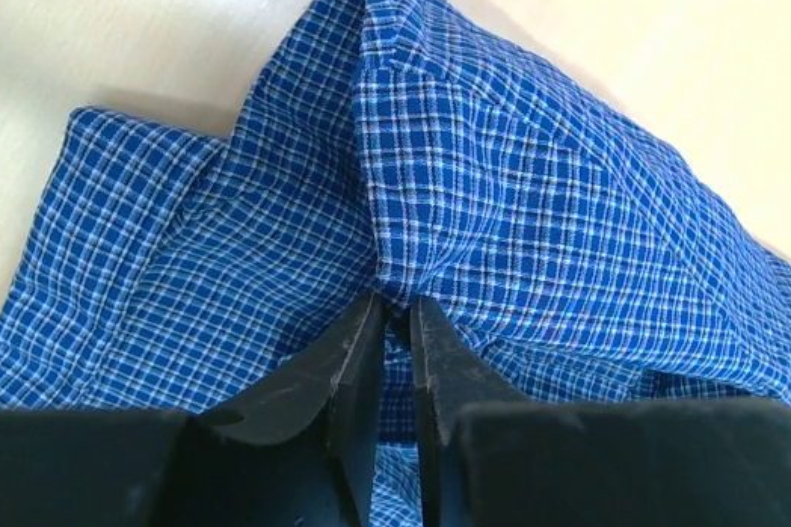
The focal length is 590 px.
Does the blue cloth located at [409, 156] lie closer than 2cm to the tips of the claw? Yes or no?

No

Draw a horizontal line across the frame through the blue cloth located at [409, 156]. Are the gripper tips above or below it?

Below

